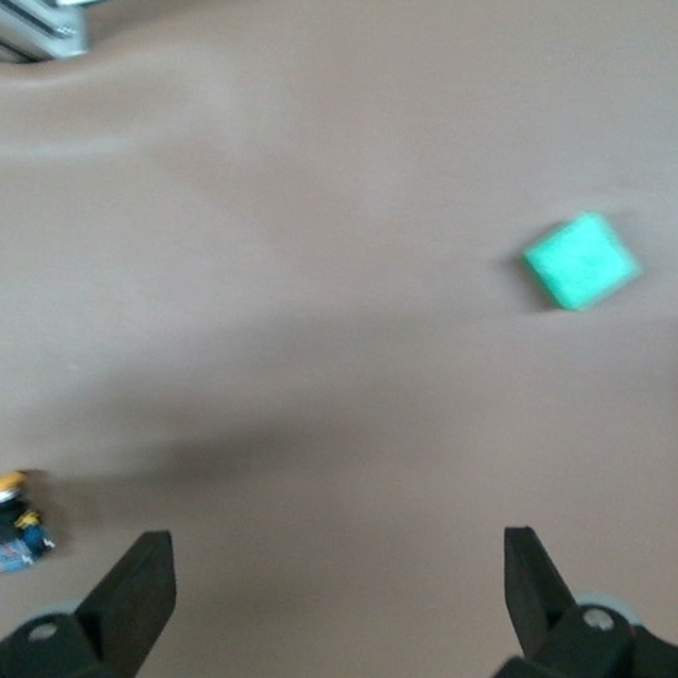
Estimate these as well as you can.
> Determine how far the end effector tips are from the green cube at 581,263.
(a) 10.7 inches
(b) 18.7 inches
(a)
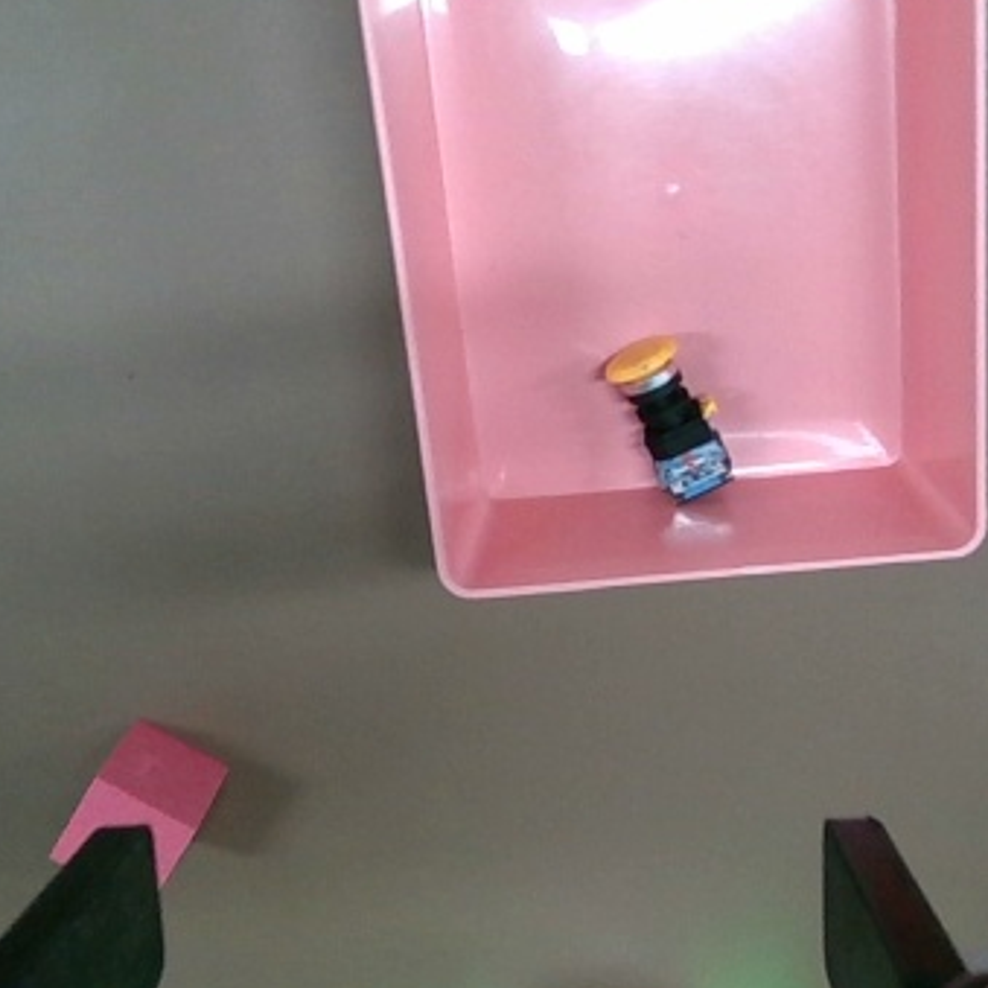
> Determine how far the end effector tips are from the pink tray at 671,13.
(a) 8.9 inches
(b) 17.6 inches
(b)
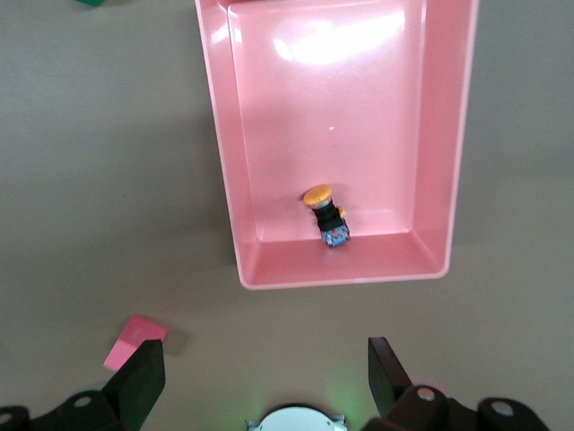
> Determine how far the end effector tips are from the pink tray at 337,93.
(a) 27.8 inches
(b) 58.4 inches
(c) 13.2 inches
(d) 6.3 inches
(c)
